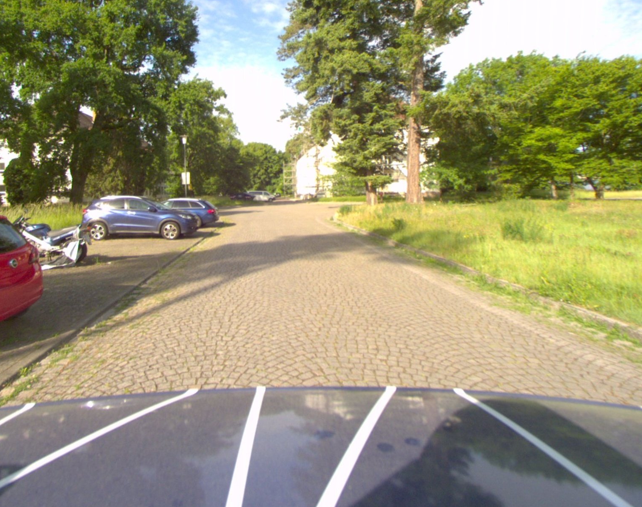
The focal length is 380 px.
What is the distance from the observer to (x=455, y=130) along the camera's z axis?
24125 millimetres

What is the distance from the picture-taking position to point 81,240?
316 inches

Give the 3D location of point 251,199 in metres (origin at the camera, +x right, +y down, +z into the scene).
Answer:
(-9.95, -7.39, 52.21)

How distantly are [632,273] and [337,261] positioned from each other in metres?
5.17

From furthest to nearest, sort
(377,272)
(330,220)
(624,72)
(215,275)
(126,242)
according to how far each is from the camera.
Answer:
(624,72) → (330,220) → (126,242) → (377,272) → (215,275)

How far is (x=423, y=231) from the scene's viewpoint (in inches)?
492

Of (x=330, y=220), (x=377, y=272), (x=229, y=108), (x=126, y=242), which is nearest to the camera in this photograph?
(x=377, y=272)

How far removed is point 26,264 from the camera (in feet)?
14.1

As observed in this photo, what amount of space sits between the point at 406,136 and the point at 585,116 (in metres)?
12.9

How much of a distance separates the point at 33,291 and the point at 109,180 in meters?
48.9

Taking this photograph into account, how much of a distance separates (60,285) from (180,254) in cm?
385

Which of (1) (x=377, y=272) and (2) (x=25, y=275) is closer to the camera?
(2) (x=25, y=275)

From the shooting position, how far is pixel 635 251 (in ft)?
31.7

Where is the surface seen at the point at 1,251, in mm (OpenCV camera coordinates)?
(-3963, 10, 4257)

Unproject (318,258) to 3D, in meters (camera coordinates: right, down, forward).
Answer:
(-0.14, 0.09, 9.70)

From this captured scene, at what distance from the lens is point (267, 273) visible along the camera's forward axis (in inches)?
309

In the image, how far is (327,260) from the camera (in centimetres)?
939

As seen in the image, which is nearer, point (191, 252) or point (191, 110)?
point (191, 252)

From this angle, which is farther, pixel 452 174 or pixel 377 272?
pixel 452 174

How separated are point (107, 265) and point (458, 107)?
61.4 ft

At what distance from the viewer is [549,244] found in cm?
1013

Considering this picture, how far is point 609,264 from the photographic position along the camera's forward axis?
8.26m

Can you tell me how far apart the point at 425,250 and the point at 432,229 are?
279cm
